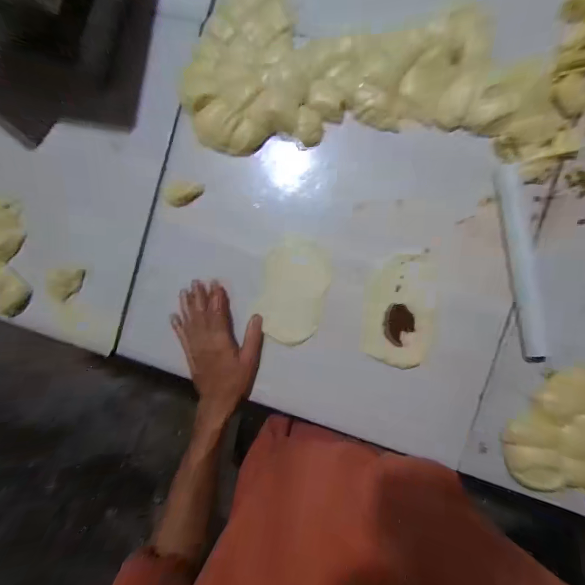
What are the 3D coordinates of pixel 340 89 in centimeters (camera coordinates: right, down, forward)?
(6.2, -26.3, 40.3)

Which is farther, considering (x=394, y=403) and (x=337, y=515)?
(x=394, y=403)

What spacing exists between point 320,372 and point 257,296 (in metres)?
0.140

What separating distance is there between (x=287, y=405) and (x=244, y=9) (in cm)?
54.1

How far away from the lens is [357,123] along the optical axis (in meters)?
0.412

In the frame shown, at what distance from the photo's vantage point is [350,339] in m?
0.450

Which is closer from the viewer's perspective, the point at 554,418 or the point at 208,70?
the point at 554,418

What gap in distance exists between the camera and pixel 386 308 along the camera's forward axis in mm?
410

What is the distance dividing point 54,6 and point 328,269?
0.433m

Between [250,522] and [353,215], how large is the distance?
415 mm

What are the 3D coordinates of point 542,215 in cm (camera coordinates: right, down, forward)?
(31.0, -9.6, 38.7)

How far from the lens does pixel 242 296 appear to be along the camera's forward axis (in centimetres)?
43.3

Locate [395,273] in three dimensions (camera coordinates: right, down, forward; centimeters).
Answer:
(13.5, -2.5, 40.9)

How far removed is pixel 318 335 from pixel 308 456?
0.162 meters

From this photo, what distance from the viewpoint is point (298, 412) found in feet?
1.417

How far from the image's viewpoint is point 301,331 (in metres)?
0.443

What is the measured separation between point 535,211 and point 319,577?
0.508 m

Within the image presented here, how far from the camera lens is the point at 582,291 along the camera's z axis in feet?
1.251

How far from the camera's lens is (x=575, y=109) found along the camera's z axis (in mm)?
368

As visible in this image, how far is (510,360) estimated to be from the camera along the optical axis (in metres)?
0.394
